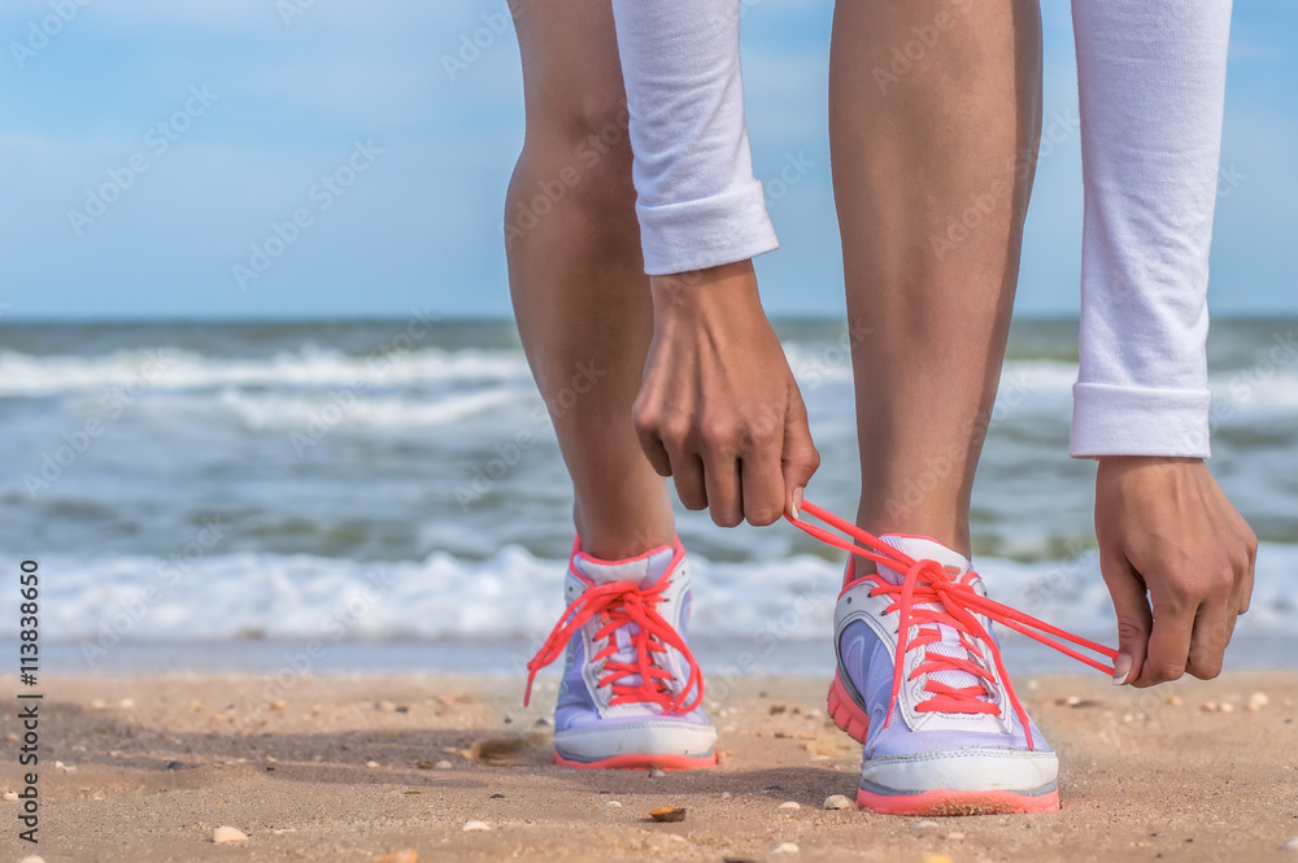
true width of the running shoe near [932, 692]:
94 mm
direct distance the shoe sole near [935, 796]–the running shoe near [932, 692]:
61 mm
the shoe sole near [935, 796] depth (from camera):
921 mm
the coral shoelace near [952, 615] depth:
984 mm
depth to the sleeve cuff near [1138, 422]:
891 mm
